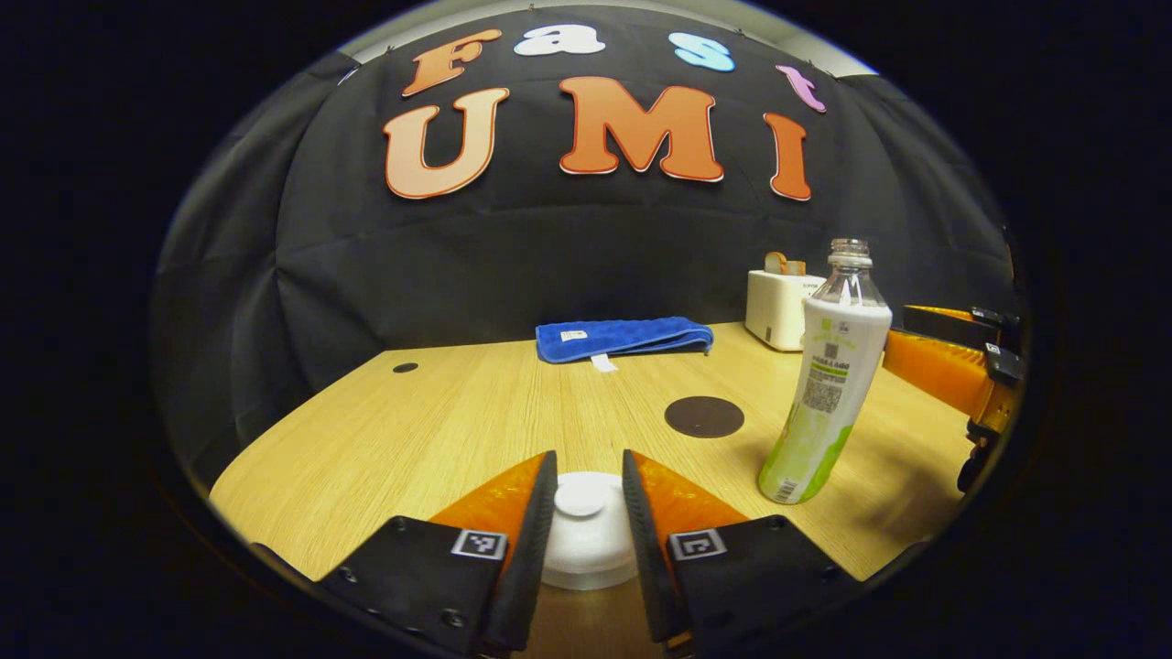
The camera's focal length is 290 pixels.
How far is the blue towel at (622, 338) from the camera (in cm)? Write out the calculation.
Actual size ≈ 33.7 cm
Opposite edges: (536, 344), (712, 333)
Size in the image = √((712 - 536)² + (344 - 333)²) = 176 px
Distance from the camera = focal length · actual size / size in the image = 290 · 33.7 / 176 = 55.5 cm
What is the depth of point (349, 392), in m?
0.39
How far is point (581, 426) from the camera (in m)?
0.33
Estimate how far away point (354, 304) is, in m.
0.52
